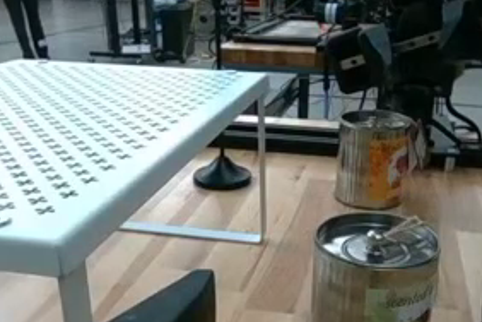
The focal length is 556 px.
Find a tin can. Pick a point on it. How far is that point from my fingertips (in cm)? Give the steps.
Where the fingertips would meet: pixel (356, 308), depth ≈ 11.0 cm
Tin can: pixel (373, 305), depth ≈ 30.6 cm
Ahead = object depth - fingertip depth = 30.6 - 11.0 = 19.6 cm
Right of the fingertips ≈ 2.7 cm
Down from the fingertips ≈ 3.3 cm
Total distance = √(ahead² + right² + down²) = √(19.6² + 2.7² + 3.3²) = 20.1 cm
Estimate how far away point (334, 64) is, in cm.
57.4
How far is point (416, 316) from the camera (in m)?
0.315
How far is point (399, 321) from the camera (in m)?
0.311
